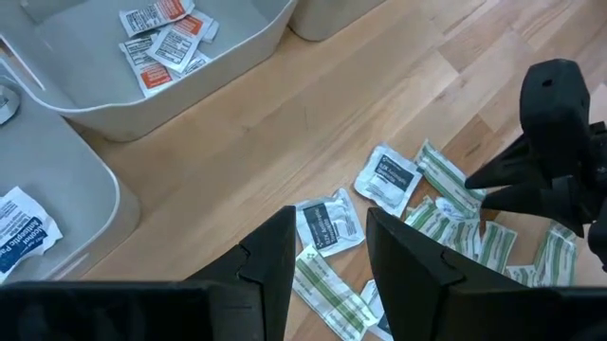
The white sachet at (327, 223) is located sixteen centimetres from the end effector's fingertips.
